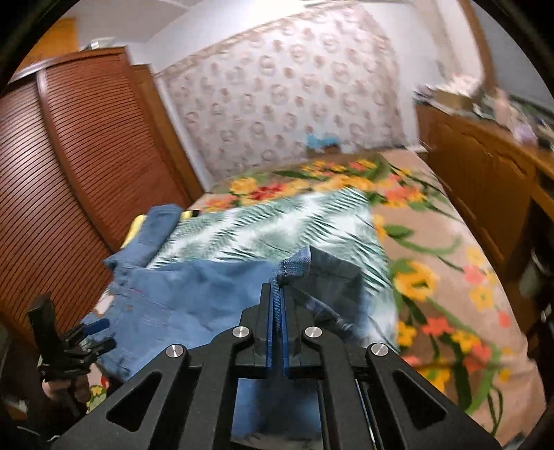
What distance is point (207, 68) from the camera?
5.297 feet

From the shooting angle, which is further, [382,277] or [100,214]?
[100,214]

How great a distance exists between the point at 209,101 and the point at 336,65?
127.9cm

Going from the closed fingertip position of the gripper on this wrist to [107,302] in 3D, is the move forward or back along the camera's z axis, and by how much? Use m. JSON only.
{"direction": "forward", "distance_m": 0.261}

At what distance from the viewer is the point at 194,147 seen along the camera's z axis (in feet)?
6.76

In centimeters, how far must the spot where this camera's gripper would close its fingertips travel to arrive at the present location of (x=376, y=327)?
16.4

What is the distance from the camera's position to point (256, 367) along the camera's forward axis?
0.07m

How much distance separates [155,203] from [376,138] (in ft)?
6.74

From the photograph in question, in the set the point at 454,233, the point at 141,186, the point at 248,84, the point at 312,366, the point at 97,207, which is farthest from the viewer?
the point at 248,84

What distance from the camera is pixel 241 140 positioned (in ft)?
6.60

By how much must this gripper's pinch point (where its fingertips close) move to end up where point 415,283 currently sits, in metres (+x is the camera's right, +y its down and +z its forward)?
(0.369, 0.088, 0.346)

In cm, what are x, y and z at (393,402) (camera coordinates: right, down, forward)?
(3.7, 5.1, 4.5)

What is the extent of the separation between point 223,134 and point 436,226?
6.558 feet

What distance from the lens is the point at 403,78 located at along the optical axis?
1.47m

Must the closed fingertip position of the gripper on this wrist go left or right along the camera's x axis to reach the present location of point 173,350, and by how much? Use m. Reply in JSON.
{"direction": "left", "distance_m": 0.039}

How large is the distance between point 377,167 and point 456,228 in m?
0.66

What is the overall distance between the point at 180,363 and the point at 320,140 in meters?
2.17

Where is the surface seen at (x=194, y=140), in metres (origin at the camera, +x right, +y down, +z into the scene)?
(-0.829, -0.990, 2.025)

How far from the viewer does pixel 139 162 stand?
1.23 m

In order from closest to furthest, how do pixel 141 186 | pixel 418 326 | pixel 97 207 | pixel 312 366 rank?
pixel 312 366 → pixel 418 326 → pixel 97 207 → pixel 141 186

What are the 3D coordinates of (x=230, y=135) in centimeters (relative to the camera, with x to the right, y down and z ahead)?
(-42.7, -99.3, 199.2)

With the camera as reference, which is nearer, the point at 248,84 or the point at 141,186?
the point at 141,186

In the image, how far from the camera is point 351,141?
190.2 cm

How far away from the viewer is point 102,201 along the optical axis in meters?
0.90

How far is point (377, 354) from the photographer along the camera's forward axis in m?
0.07

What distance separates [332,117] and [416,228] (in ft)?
5.32

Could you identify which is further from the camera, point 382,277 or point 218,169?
point 218,169
